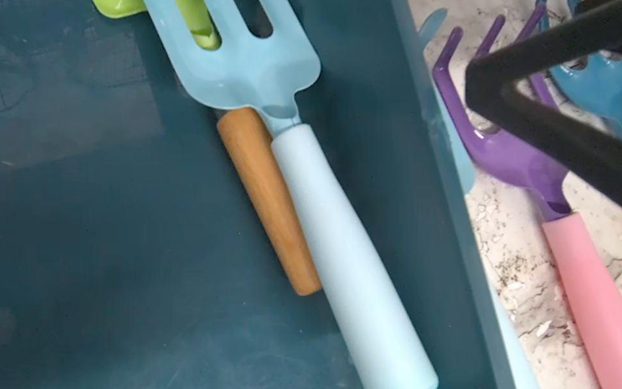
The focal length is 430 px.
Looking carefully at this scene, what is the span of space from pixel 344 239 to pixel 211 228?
0.06 meters

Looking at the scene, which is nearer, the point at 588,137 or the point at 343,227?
the point at 588,137

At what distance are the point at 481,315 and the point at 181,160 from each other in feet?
0.42

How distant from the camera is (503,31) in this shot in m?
0.29

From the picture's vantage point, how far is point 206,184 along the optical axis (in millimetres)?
190

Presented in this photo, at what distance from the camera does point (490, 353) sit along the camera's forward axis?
14.8 centimetres

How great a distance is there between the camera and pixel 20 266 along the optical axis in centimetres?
15.2

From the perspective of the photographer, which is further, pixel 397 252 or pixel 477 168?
pixel 477 168

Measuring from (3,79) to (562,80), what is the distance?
301mm

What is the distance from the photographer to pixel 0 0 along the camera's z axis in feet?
0.54

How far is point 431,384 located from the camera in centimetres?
15.8

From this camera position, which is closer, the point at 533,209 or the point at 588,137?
the point at 588,137

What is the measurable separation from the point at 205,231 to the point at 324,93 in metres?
0.08

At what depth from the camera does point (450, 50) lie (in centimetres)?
25.6

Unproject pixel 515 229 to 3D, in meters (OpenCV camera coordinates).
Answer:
(0.109, 0.019, 0.263)

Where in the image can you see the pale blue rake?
[317, 199]

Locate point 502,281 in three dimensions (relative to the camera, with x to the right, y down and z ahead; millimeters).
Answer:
(98, 44, 253)

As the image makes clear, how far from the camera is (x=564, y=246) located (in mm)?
258
